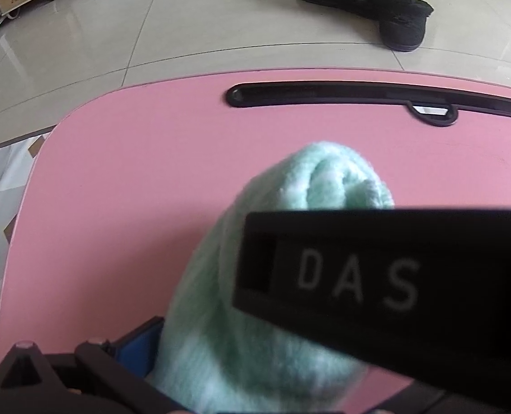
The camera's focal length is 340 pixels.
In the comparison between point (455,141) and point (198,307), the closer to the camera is point (198,307).
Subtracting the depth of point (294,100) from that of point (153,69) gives 45.1cm.
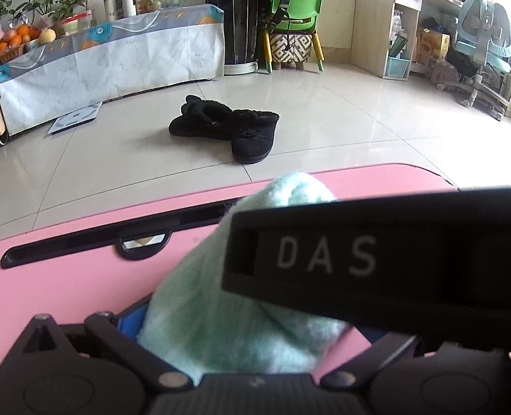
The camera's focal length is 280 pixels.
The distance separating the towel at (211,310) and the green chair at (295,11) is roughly 156.4cm.
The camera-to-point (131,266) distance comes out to 17.1cm.
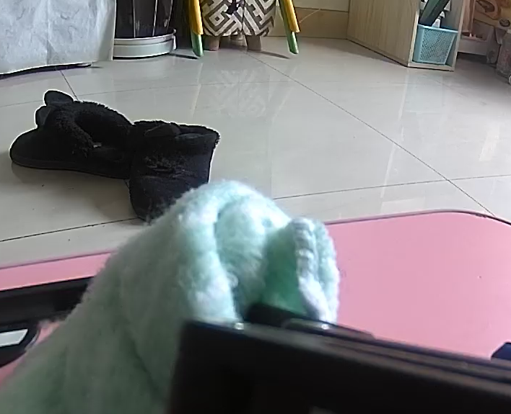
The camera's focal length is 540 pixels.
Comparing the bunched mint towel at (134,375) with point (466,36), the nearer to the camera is the bunched mint towel at (134,375).
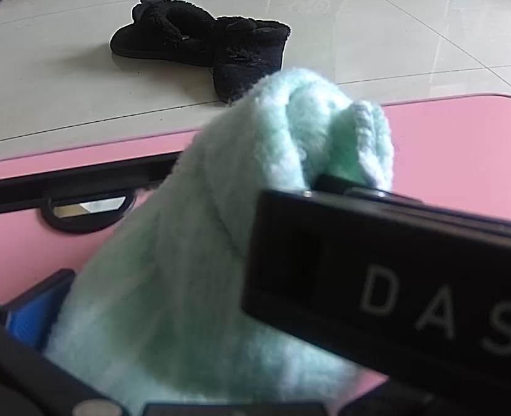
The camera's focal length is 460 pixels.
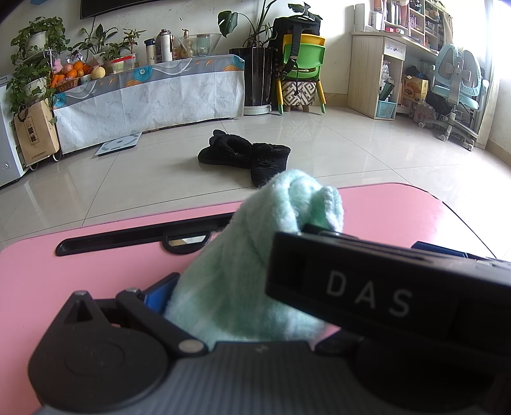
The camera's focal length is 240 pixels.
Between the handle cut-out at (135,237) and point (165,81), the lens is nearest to the handle cut-out at (135,237).
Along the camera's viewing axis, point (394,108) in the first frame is 21.1cm out.
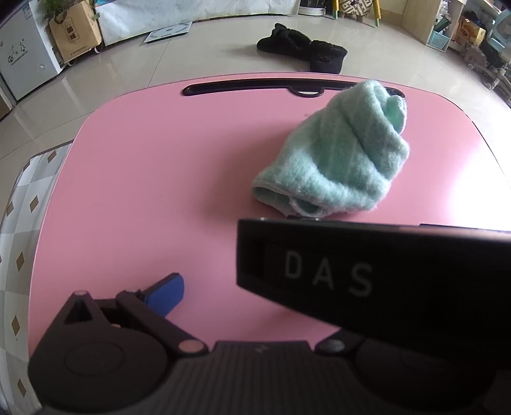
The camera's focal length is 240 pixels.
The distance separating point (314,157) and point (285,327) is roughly 11.6cm.
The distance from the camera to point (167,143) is 20.8cm.
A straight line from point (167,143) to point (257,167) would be 9.3cm long.
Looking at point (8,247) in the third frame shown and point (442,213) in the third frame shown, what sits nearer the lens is point (442,213) in the third frame shown.
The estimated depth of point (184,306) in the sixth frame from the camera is 14.6cm.
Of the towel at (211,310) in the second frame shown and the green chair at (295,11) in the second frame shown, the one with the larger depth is the green chair.
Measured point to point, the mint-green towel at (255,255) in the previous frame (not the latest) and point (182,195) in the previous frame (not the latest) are 67.6cm apart.
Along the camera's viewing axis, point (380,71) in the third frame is 169.0cm out.
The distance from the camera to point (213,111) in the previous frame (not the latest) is 132.6cm.
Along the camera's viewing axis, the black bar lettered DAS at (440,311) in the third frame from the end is 5.9cm out.
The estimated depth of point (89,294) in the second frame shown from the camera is 15.3cm.
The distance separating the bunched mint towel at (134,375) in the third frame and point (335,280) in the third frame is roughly 4.7cm.
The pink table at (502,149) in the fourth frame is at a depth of 22.3cm.
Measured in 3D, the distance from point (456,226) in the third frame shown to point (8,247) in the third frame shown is 57.7cm.
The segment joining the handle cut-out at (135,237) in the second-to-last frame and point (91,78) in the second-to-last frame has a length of 149.3cm.
